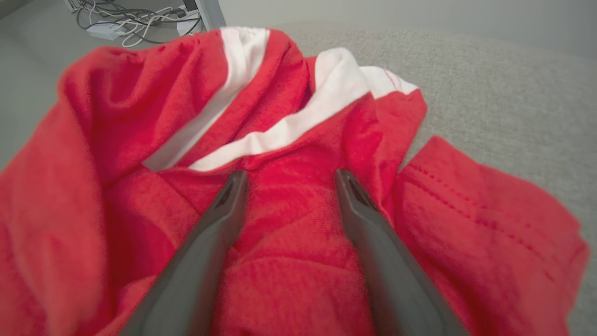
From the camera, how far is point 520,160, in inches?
3.8 inches
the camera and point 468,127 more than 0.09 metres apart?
Yep
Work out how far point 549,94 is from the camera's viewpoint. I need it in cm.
12.0 centimetres
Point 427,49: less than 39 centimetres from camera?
Yep
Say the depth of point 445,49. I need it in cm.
15.8 centimetres
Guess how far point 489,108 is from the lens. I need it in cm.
11.7 centimetres
